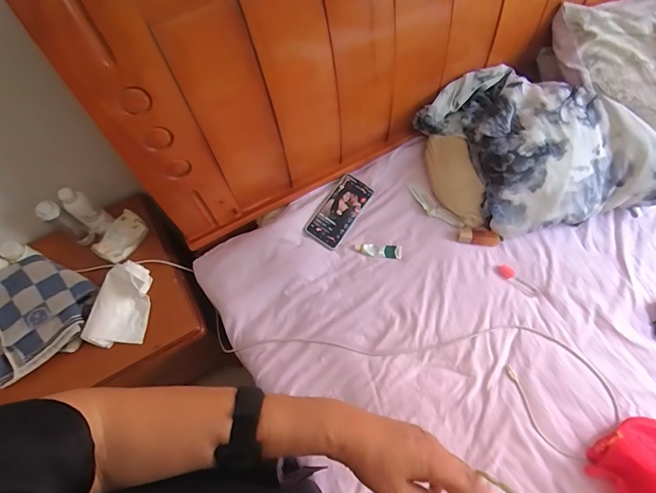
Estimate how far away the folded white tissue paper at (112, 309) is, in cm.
77.8
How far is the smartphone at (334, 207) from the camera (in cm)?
83.2
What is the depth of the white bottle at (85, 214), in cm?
79.2
